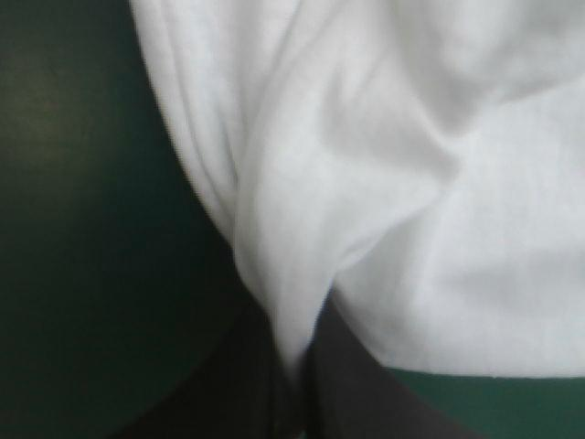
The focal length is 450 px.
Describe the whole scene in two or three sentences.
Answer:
A piece of plain white fabric lies bunched and folded over a dark green surface, filling much of the upper and right parts of the view. It narrows to a gathered strip near the bottom, where there is a dark, blurry shape that may be part of the gripper. The picture is a soft, slightly blurred close-up.
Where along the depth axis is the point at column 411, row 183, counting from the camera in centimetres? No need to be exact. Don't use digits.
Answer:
ten centimetres
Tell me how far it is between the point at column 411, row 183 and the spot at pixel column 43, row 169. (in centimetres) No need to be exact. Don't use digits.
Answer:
eight centimetres
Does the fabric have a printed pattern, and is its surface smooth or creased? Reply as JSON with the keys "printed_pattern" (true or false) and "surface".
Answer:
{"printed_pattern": false, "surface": "creased"}
